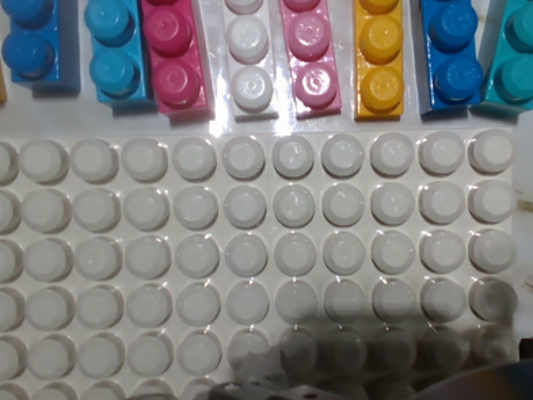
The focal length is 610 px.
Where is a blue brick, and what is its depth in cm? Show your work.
Position in the image: (42, 41)
Edges: (8, 35), (77, 33)
Span in the image = √((77 - 8)² + (35 - 33)²) = 69 px
Physical span ≈ 4.6 cm
Depth = focal length × physical span / span in the image = 610 × 4.6 / 69 = 40.7 cm
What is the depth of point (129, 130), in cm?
42.3
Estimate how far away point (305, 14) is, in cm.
39.2
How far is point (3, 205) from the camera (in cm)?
38.6
